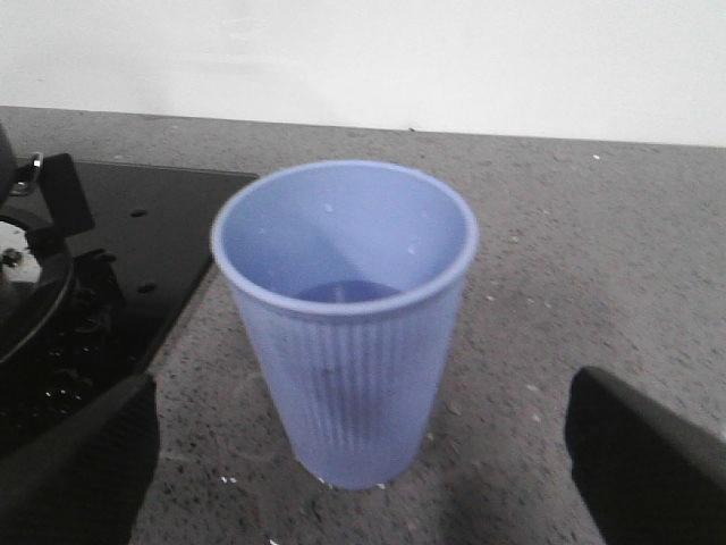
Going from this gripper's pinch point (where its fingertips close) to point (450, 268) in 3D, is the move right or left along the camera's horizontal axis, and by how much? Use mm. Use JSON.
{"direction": "right", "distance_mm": 23}

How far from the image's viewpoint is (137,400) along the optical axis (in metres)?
0.104

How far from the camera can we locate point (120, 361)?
26.5 centimetres

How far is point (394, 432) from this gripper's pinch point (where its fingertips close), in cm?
8.1

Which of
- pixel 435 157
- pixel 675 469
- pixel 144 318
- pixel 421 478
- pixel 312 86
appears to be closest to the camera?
pixel 675 469

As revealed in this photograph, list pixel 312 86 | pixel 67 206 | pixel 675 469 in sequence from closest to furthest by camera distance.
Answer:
pixel 675 469 < pixel 67 206 < pixel 312 86

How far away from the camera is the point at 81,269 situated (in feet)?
1.052

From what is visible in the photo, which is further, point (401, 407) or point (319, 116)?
point (319, 116)

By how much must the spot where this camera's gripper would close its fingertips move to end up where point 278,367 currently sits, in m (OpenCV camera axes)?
(-0.028, 0.001, 0.054)

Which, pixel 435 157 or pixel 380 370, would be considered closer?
pixel 380 370

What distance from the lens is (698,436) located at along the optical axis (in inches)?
3.37

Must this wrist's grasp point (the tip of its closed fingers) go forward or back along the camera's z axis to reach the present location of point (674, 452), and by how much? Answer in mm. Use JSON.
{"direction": "back", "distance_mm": 35}

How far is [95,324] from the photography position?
286 millimetres

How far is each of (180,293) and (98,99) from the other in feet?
0.983

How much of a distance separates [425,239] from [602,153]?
288 millimetres

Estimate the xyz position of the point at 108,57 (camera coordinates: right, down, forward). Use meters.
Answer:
(-0.223, -0.175, 0.482)

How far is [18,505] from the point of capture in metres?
0.071

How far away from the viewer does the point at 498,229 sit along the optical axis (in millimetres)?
359

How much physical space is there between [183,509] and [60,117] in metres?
0.423

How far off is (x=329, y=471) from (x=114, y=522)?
124mm

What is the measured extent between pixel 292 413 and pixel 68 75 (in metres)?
0.447

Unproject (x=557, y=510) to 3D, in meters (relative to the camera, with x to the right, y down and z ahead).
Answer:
(0.071, 0.094, 0.210)

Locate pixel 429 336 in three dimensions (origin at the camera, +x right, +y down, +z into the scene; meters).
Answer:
(0.019, 0.023, 0.166)

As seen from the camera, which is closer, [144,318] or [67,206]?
[144,318]

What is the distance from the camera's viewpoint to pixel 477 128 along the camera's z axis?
18.50 inches

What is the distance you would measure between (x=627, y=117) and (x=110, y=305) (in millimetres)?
397

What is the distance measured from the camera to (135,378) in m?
0.108
